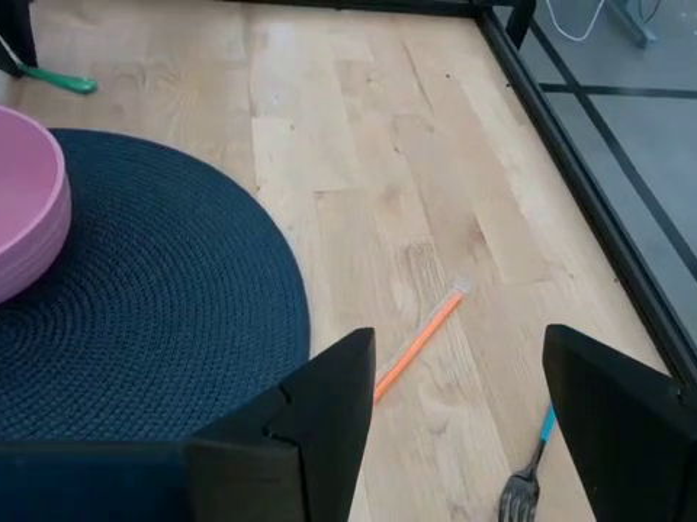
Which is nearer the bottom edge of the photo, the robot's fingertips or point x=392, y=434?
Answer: Point x=392, y=434 is closer to the bottom edge than the robot's fingertips.
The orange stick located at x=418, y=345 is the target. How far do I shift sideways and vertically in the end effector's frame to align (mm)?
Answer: It's 7 mm left and 120 mm down in the gripper's frame.
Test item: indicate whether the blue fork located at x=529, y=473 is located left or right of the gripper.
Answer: Right, I think.
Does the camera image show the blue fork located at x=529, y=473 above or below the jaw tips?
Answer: The blue fork located at x=529, y=473 appears below the jaw tips in the camera image.
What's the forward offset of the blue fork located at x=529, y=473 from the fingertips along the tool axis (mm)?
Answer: Roughly 141 mm ahead of the tips.
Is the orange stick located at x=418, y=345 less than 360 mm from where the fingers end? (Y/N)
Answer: Y
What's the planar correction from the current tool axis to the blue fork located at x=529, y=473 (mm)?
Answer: To line the gripper up with the blue fork located at x=529, y=473 in its own frame, it should move 65 mm right and 179 mm down.
